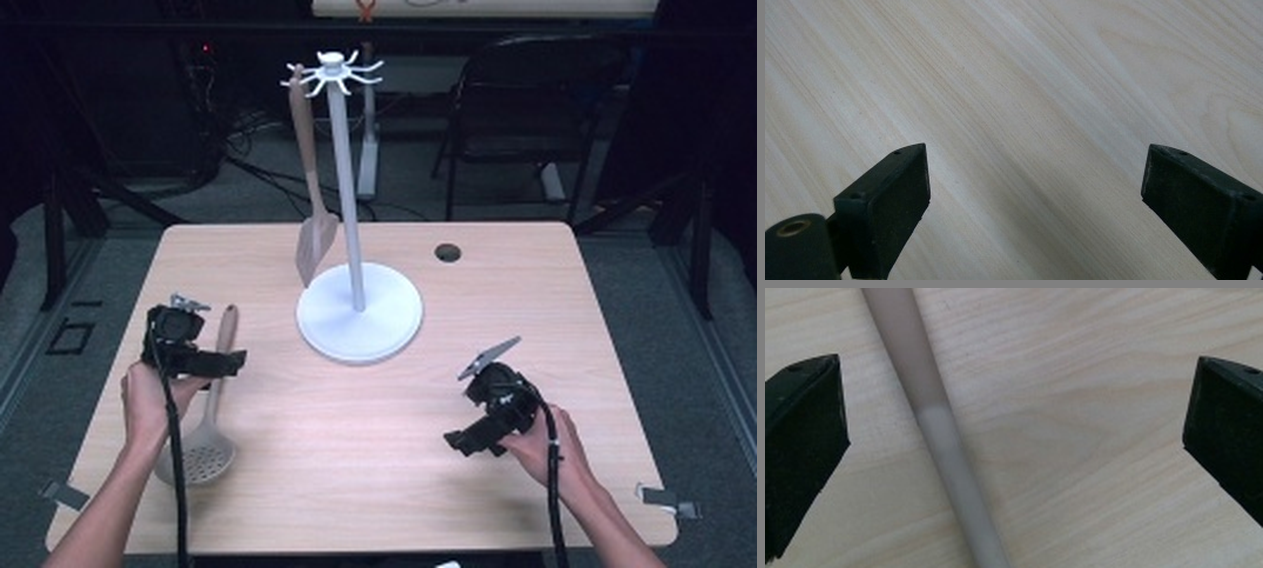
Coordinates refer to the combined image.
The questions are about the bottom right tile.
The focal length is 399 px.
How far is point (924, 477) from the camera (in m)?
0.177
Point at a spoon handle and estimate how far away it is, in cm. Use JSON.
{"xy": [916, 365], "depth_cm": 17.8}
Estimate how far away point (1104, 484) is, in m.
0.177
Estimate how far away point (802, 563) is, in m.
0.165
